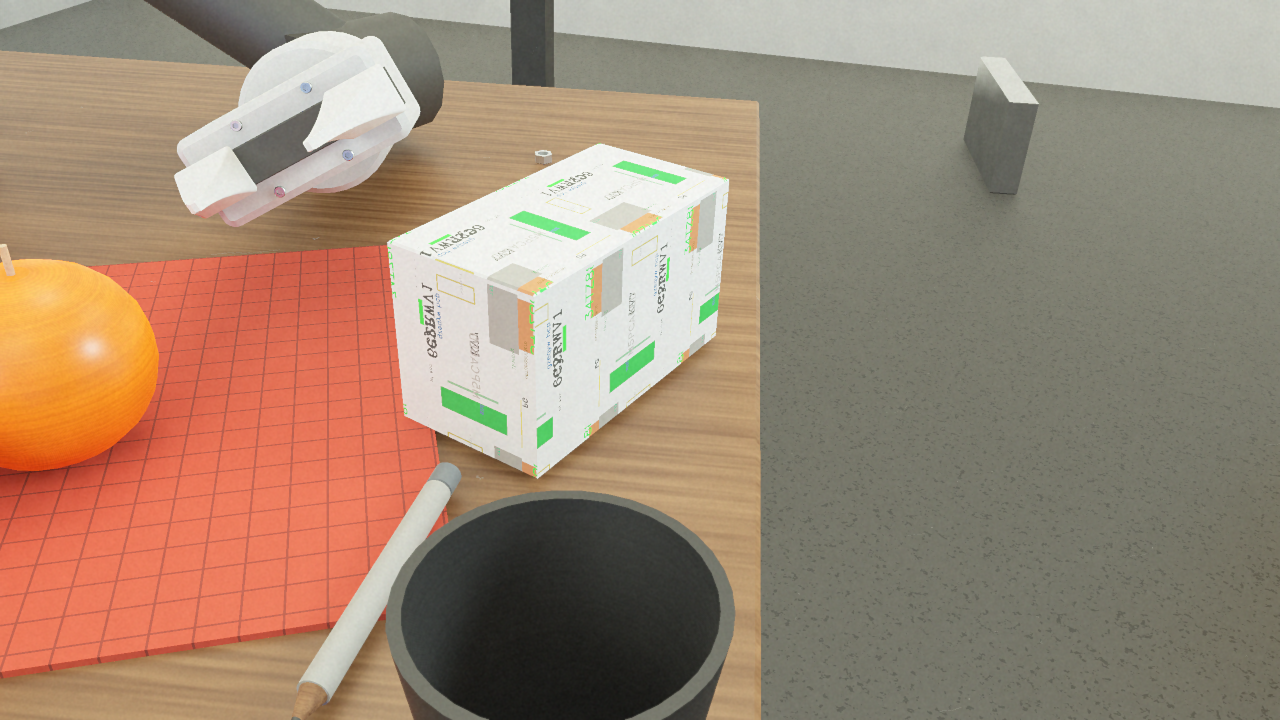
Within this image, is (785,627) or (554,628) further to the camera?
(785,627)

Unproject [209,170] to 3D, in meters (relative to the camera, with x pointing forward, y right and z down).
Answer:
(0.416, -0.172, -0.076)

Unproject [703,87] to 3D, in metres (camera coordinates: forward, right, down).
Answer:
(2.957, 0.181, -0.775)

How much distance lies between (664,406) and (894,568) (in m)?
0.968

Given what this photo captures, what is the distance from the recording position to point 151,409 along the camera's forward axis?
39.1 centimetres

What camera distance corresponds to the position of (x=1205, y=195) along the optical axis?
2.398m

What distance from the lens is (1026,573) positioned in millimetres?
1296

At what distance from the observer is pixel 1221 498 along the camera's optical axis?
4.723 feet

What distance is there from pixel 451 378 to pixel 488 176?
0.265 meters

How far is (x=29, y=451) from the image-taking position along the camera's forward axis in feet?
1.087

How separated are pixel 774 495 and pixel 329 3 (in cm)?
284.9

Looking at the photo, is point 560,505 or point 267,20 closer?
point 560,505

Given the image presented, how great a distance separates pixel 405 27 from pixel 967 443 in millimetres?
1156

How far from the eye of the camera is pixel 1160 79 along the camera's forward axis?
119.53 inches

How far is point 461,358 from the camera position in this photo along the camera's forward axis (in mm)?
358

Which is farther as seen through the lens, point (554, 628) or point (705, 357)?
point (705, 357)

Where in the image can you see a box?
(556, 301)

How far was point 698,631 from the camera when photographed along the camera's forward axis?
8.94 inches
